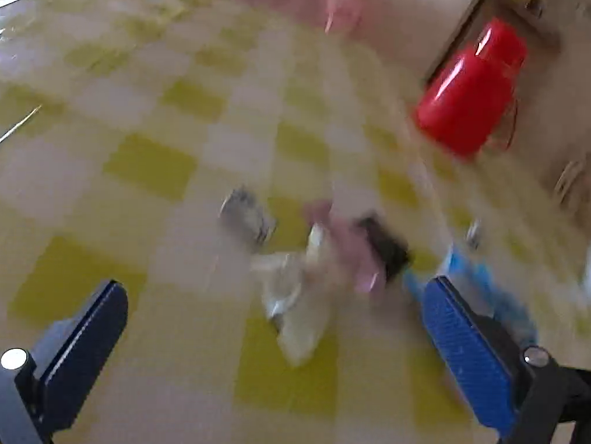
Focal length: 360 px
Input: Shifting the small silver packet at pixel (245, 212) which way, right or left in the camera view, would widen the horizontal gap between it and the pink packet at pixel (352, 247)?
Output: Left.
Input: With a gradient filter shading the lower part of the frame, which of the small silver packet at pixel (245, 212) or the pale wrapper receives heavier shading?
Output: The pale wrapper.
